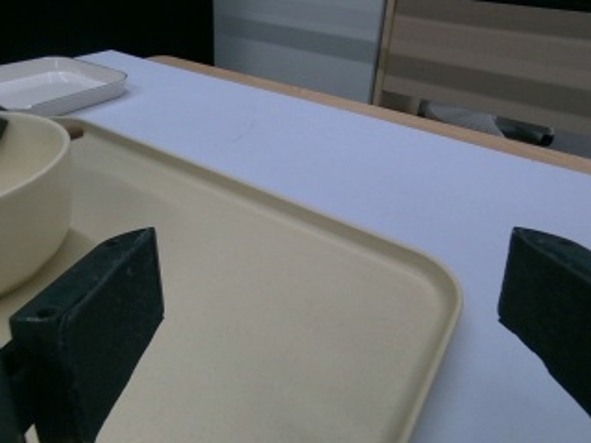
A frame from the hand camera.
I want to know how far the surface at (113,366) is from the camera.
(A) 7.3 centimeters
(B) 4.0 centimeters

(A)

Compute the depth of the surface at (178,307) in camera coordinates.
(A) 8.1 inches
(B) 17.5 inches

(A)

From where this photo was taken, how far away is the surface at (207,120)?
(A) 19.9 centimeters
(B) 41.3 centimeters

(B)

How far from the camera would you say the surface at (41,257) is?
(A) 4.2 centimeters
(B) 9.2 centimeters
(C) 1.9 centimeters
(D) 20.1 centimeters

(D)

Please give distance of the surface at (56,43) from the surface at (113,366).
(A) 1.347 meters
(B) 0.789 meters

(A)

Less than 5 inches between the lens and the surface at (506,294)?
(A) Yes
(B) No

(A)

